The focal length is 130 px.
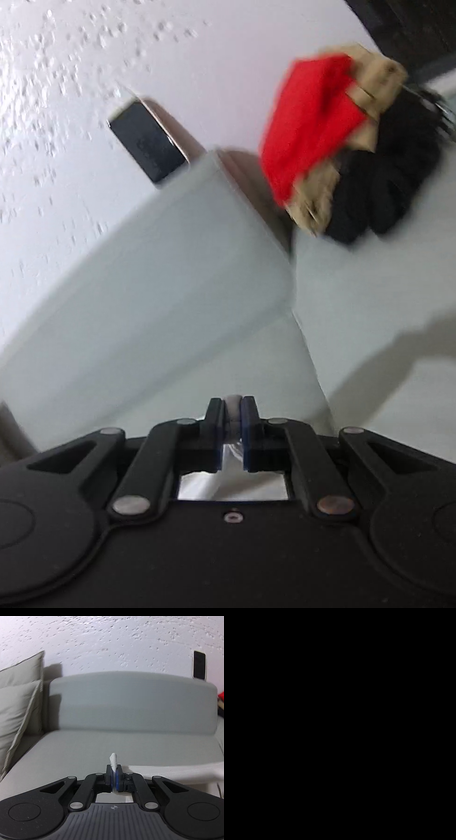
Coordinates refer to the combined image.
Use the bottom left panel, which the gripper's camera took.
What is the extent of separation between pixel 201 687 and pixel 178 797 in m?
0.612

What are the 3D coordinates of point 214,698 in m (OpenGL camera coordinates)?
(0.489, 0.156, -0.469)

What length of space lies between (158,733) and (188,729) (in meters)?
0.158

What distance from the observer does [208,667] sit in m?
0.500

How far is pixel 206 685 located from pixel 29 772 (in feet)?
2.680

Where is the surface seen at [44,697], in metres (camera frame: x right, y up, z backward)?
(-0.376, 0.178, -0.637)

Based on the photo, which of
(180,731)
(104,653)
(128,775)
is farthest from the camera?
(104,653)

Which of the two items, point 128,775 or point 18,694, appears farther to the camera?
point 18,694

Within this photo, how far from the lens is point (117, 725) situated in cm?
57.6

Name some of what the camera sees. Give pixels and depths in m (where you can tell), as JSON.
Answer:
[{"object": "white garment", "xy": [191, 772]}, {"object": "grey sofa seat", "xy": [113, 747], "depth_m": 0.435}, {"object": "dark phone", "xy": [199, 665], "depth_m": 0.506}]

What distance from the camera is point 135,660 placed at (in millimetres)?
590

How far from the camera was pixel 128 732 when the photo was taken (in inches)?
20.19

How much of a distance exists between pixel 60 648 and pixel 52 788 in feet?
2.606

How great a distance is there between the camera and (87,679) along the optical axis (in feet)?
1.911

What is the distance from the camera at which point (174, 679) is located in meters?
0.503

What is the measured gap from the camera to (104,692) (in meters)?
0.570

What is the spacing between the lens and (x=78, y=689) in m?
0.595

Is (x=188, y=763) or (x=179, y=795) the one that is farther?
(x=188, y=763)
